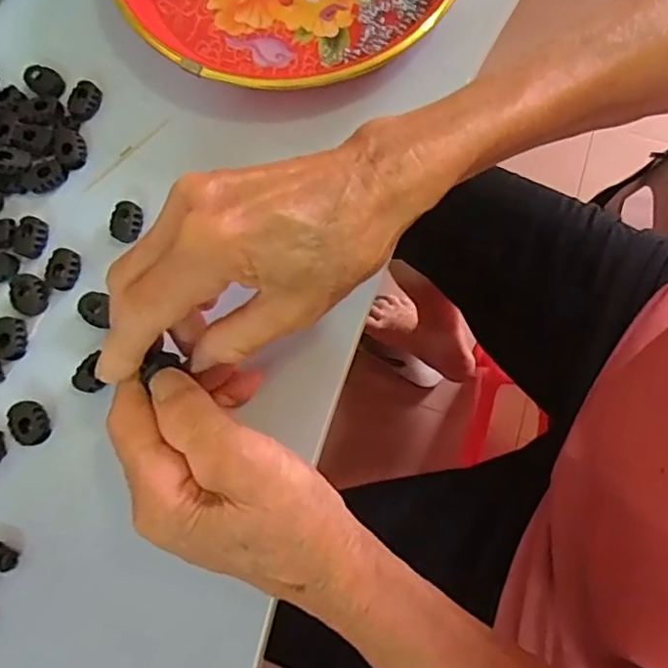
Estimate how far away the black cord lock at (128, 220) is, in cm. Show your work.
Edge pixels: (126, 200), (126, 244)
Actual size ≈ 2.4 cm
Size in the image = 244 − 200 = 44 px
Focal length ≈ 590 px
Depth = focal length × actual size / size in the image = 590 × 2.4 / 44 = 32.2 cm
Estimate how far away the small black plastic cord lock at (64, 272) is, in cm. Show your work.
Edge pixels: (62, 248), (62, 291)
Actual size ≈ 2.3 cm
Size in the image = 291 − 248 = 43 px
Depth = focal length × actual size / size in the image = 590 × 2.3 / 43 = 31.6 cm
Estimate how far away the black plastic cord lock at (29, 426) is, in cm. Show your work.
Edge pixels: (29, 400), (29, 446)
Actual size ≈ 2.3 cm
Size in the image = 446 − 400 = 46 px
Depth = focal length × actual size / size in the image = 590 × 2.3 / 46 = 29.5 cm
